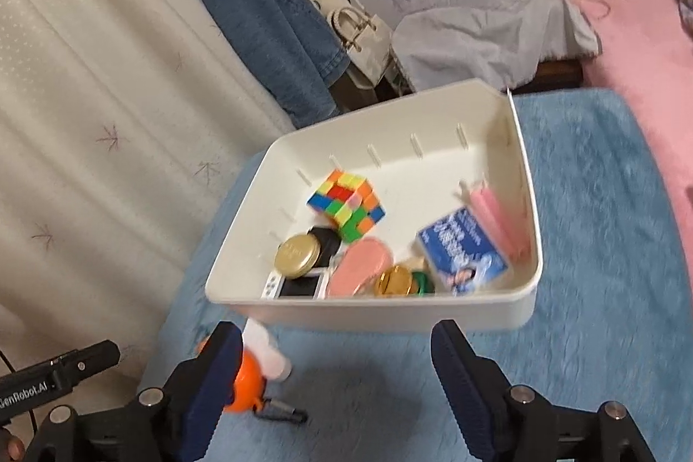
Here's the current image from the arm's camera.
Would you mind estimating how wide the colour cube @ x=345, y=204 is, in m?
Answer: 0.075
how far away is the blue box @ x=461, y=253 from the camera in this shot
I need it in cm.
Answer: 26.6
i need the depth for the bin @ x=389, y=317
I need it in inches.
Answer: 9.8
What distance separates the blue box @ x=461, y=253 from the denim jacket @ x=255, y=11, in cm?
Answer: 68.4
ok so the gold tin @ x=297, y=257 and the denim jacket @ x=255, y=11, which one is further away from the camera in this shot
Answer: denim jacket
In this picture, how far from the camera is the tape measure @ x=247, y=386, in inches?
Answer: 11.6
